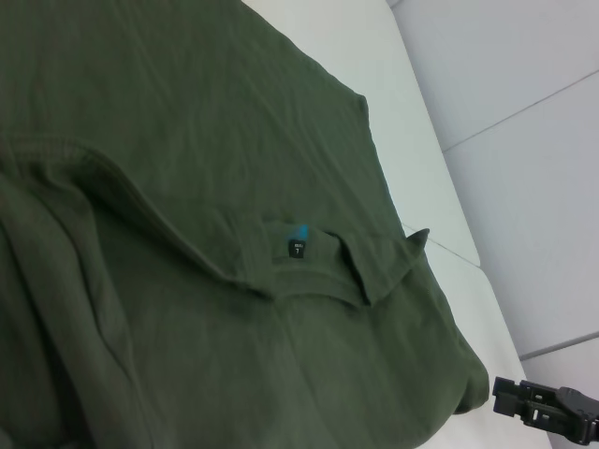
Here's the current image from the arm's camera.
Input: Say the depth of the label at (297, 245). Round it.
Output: Estimated at 0.44m.
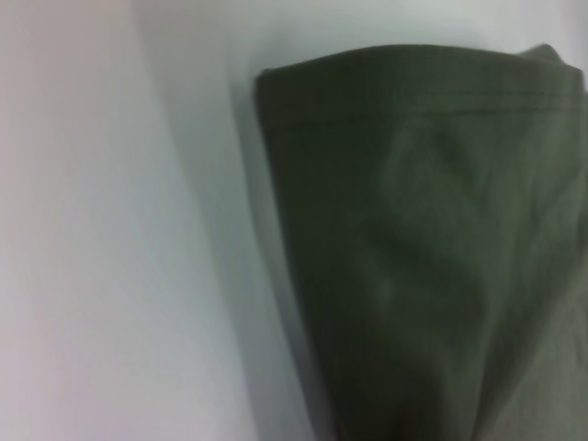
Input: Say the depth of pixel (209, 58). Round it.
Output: Estimated at 0.18m.
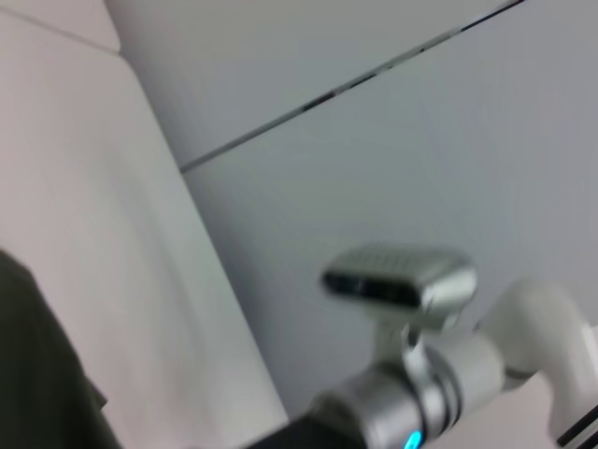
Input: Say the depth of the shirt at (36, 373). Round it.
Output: Estimated at 0.33m.
